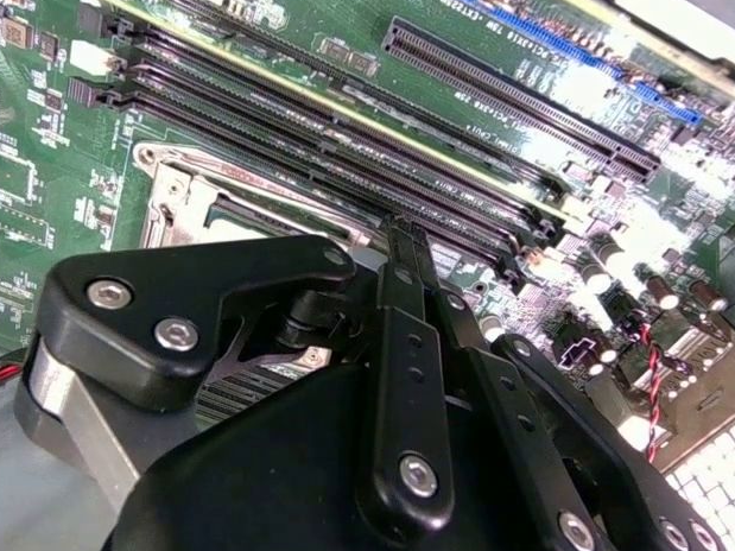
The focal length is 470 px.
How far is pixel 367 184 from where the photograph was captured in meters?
0.157

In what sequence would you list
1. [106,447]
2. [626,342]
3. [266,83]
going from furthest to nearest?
1. [626,342]
2. [266,83]
3. [106,447]

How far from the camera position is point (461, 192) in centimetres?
15.6

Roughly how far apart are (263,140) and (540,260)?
9.7 centimetres

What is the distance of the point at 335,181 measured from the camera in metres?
0.155

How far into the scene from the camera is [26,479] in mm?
176

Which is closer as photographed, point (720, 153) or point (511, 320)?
point (720, 153)

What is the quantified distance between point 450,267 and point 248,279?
9.9 cm

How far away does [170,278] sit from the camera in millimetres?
81

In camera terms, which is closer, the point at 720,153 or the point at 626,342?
the point at 720,153

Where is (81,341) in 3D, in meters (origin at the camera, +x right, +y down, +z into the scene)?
(-0.041, 0.010, 0.067)

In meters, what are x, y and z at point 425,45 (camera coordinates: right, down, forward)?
(0.016, -0.062, 0.126)

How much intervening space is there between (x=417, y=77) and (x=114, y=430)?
12.1 cm

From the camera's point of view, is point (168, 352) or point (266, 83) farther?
point (266, 83)

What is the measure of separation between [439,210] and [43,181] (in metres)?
0.141

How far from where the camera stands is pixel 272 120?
146 millimetres

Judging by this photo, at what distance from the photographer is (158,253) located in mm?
85

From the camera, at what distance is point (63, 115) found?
15.2 cm

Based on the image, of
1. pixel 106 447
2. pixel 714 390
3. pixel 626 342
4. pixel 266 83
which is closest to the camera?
pixel 106 447

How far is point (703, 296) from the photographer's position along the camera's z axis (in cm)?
16.6

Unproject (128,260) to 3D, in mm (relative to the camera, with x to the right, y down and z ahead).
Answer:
(-41, -3, 80)

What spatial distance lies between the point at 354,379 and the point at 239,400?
14.5cm

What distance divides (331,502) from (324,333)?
52 millimetres
